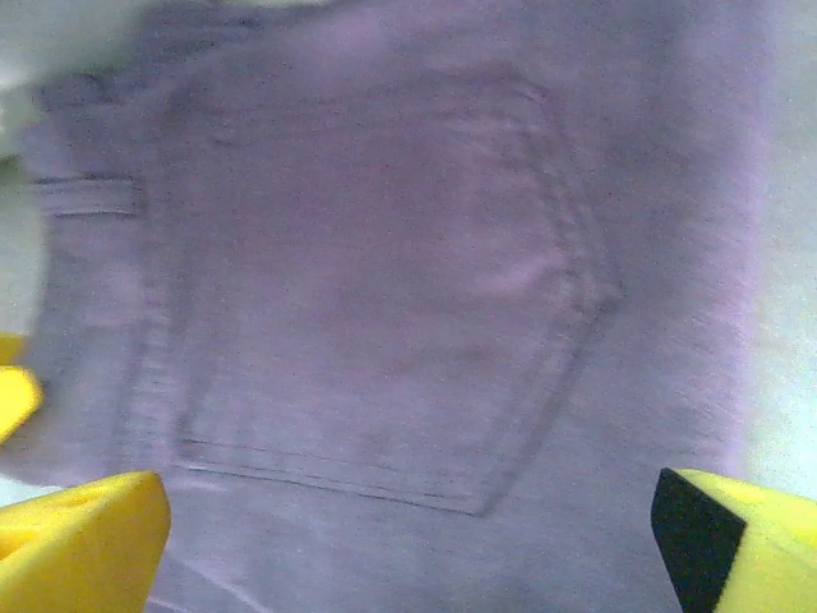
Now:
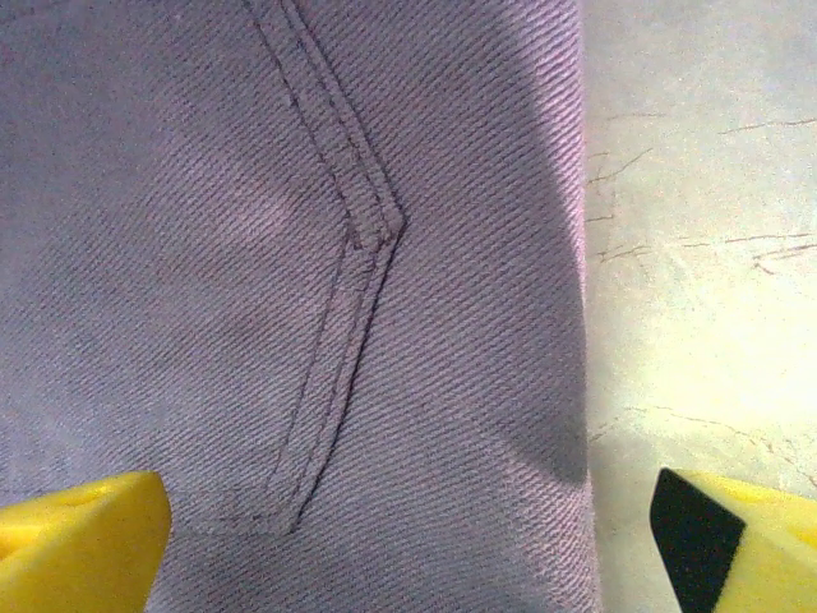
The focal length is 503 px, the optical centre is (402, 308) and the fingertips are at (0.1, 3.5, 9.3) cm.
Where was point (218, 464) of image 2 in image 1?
[433, 452]
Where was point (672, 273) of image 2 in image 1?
[811, 367]
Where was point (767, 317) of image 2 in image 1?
out of view
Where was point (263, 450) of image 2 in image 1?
[470, 447]
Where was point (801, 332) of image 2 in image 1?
out of view
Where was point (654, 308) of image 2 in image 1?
[795, 392]
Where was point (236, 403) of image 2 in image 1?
[456, 408]
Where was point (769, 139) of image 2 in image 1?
out of view
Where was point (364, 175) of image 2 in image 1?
[590, 263]
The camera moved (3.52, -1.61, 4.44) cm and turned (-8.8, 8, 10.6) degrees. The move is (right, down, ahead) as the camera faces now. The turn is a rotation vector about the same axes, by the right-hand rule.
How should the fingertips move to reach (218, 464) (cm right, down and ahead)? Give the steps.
In image 1: (433, 452)
Lens distortion: small
Corrected for the turn = (433, 452) rotated by (8.8, -8, -10.6) degrees = (381, 370)
Parallax in x = 381 - 218 = 163 px
Pixels from centre = 381 - 402 = -21 px
Depth = (focal length * move right - pixels from centre * move ahead) / parallax = (503 * 3.52 - (-21) * 4.44) / 163 = (1770.56 - (-93.24)) / 163 = 1863.8 / 163 = 11.4 cm
Right of the camera = (x - centre x) * depth / focal length = (218 - 402) * 11.4 / 503 = -4.2 cm
Down from the camera = (y - centre y) * depth / focal length = (464 - 308) * 11.4 / 503 = 3.5 cm
From the fingertips = (right, down, depth) - fingertips = (-4.2, 3.5, 11.4) - (0.1, 3.5, 9.3) = (-4.3, 0.0, 2.1) cm
If I closed now, would that point be between the fingertips? no
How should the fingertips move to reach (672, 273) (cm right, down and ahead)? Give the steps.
In image 1: (811, 367)
Lens distortion: small
Corrected for the turn = (811, 367) rotated by (8.8, -8, -10.6) degrees = (704, 225)
Parallax in y = 225 - 273 = -48 px
Pixels from centre = 225 - 308 = -83 px
Depth = (focal length * move down - pixels from centre * move ahead) / parallax = (503 * (-1.61) - (-83) * 4.44) / (-48) = (-809.83 - (-368.52)) / (-48) = -441.31 / (-48) = 9.2 cm
Right of the camera = (x - centre x) * depth / focal length = (672 - 402) * 9.2 / 503 = 4.9 cm
Down from the camera = (y - centre y) * depth / focal length = (273 - 308) * 9.2 / 503 = -0.6 cm
From the fingertips = (right, down, depth) - fingertips = (4.9, -0.6, 9.2) - (0.1, 3.5, 9.3) = (4.8, -4.1, -0.1) cm
If I closed now, would that point be between the fingertips? no
